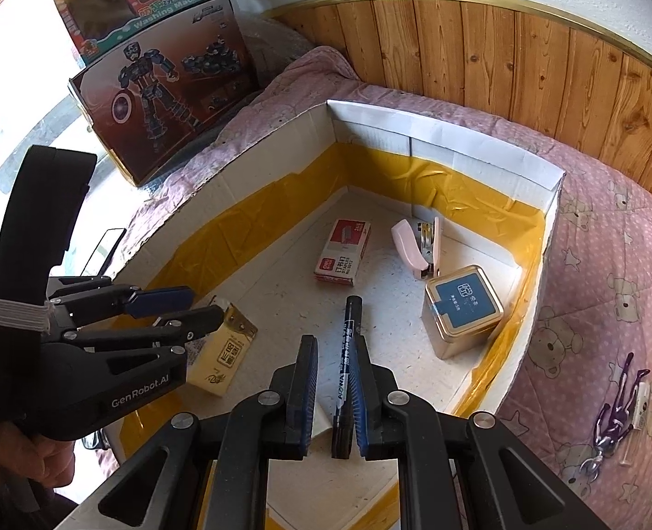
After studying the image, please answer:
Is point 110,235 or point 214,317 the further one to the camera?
point 110,235

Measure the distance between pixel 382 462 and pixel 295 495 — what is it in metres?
0.073

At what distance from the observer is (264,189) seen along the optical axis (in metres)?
0.242

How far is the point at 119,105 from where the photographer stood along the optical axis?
40.9 cm

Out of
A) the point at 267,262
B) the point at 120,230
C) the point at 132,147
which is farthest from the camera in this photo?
the point at 132,147

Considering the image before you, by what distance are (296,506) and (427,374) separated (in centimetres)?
14.8

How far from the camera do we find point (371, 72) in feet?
1.684

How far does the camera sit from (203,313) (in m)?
0.165

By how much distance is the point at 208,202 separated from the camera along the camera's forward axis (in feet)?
0.673

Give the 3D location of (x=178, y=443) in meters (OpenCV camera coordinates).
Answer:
(-0.039, 0.047, 0.056)

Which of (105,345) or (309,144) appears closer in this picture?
(105,345)

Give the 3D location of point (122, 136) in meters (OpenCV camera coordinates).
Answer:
(-0.446, -0.283, 0.451)

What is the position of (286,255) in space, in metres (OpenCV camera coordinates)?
(-0.041, -0.010, 0.297)

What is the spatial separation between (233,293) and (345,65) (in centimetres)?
56.2

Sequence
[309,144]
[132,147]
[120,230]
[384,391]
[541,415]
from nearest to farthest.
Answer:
[384,391] < [541,415] < [309,144] < [120,230] < [132,147]

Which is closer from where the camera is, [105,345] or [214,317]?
[105,345]

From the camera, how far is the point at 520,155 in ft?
0.498

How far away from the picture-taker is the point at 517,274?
0.217 metres

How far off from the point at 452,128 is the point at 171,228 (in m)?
0.223

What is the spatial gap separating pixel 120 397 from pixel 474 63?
58.2 cm

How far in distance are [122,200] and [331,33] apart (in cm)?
61.7

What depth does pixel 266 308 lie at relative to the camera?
0.267 metres

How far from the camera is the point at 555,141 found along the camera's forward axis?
31.5 cm
